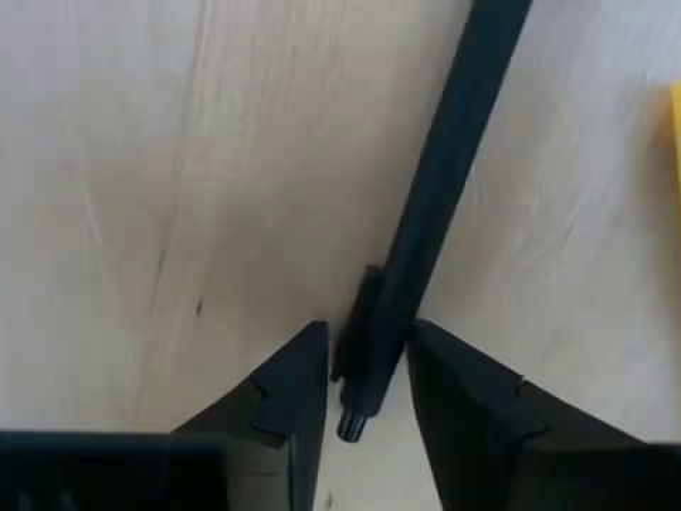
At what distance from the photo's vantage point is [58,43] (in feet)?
0.269

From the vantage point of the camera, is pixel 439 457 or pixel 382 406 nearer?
pixel 439 457

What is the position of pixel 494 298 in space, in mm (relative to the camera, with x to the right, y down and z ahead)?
(35, 10, 106)

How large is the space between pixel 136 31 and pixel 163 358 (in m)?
0.069

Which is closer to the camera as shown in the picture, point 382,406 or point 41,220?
point 41,220

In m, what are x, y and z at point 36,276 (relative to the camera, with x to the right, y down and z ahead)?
(-0.066, 0.004, 0.095)

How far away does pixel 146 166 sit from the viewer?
9.0cm

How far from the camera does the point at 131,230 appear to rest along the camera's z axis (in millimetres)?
94

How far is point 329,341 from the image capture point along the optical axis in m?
0.106

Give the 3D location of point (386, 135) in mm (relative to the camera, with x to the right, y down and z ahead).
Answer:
(9, -24, 93)

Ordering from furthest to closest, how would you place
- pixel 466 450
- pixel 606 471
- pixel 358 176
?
pixel 358 176
pixel 466 450
pixel 606 471

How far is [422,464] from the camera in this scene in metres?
0.121

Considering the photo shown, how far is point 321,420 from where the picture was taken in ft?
0.295

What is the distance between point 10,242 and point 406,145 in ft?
0.279

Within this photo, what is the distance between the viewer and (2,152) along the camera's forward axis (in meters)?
0.087

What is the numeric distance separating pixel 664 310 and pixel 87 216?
0.131 meters

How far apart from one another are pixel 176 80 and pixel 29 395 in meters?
0.081

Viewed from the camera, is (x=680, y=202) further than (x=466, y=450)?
Yes

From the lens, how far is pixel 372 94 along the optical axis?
90 millimetres

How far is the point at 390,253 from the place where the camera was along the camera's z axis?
10.0cm

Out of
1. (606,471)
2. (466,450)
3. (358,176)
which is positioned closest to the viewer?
(606,471)

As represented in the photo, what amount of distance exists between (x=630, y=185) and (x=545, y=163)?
2.0 cm

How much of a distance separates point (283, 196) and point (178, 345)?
4.2cm
